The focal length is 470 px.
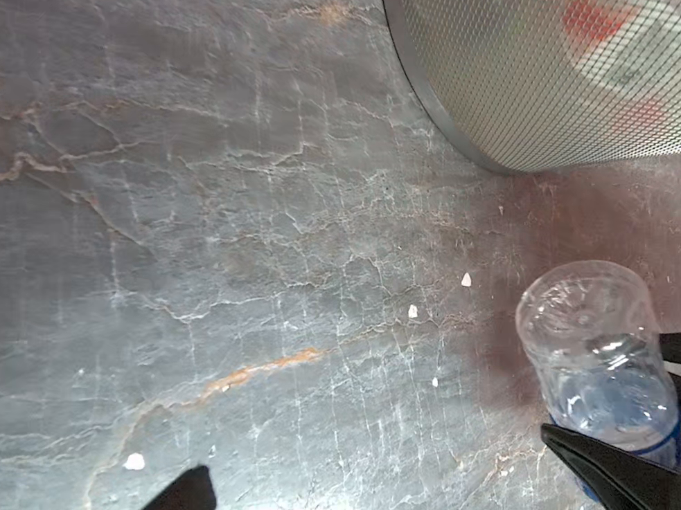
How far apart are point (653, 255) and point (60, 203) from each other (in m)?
0.50

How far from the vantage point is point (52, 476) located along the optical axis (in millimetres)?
192

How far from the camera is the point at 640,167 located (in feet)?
1.43

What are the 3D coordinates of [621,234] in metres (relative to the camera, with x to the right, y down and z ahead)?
(0.272, -0.017, 0.407)

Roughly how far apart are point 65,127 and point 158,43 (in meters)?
0.05

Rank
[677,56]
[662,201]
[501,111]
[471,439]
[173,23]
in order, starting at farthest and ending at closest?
[662,201] → [471,439] → [501,111] → [173,23] → [677,56]

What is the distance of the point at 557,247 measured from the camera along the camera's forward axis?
351mm

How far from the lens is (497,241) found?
1.030 feet

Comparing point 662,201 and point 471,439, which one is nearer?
point 471,439

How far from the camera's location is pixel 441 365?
283 mm

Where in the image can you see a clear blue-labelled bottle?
(589, 344)

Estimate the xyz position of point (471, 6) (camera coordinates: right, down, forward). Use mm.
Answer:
(67, -119, 223)

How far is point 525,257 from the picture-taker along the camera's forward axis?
329 millimetres

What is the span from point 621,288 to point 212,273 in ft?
0.64

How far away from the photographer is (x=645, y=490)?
18.4cm

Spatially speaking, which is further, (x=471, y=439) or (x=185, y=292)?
(x=471, y=439)

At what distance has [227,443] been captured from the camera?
0.722 ft

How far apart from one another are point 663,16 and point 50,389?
0.26 m
